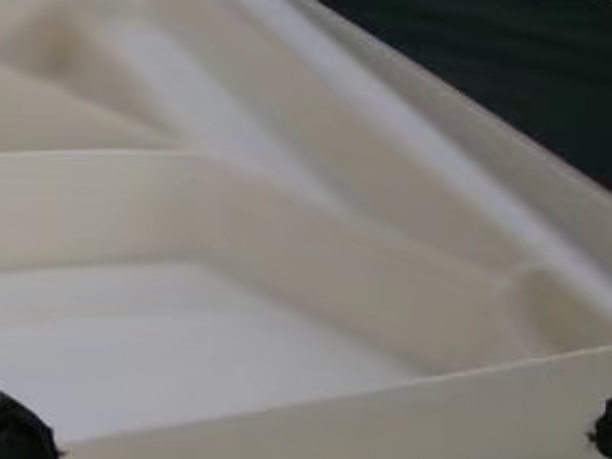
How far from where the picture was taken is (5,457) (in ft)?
0.28

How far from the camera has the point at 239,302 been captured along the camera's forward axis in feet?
0.76

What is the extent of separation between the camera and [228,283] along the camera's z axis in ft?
0.78

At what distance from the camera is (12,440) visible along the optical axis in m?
0.09

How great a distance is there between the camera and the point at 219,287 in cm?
23.5

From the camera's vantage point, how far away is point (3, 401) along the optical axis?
3.70 inches
